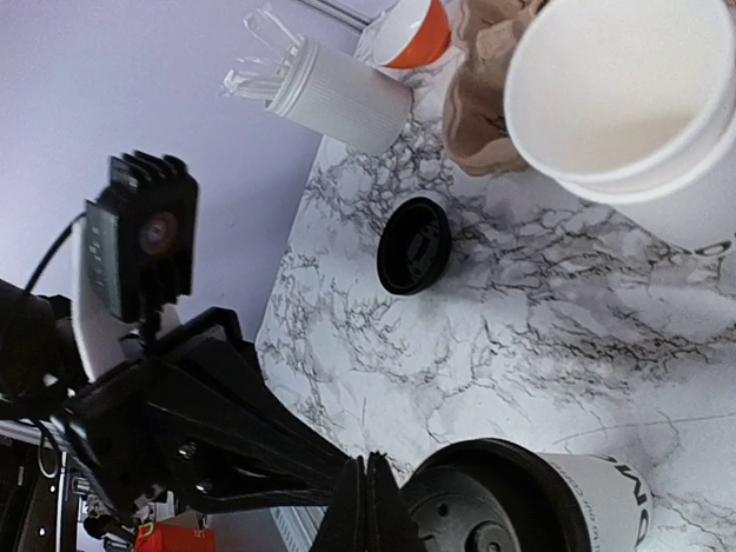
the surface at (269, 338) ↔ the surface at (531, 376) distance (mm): 534
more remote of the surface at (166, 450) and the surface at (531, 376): surface at (531, 376)
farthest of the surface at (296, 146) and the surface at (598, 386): surface at (296, 146)
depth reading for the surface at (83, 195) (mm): 600
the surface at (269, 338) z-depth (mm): 693
